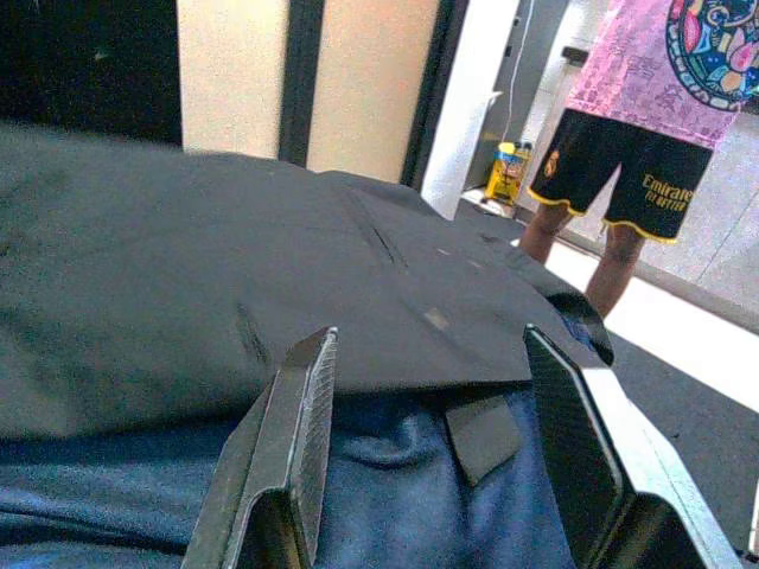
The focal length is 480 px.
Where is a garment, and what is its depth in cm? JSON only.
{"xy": [662, 166], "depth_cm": 97.5}
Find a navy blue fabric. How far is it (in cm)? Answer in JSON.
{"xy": [112, 500], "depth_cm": 12.4}
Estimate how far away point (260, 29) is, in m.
0.716
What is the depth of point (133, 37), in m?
0.357
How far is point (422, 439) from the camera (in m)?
0.164
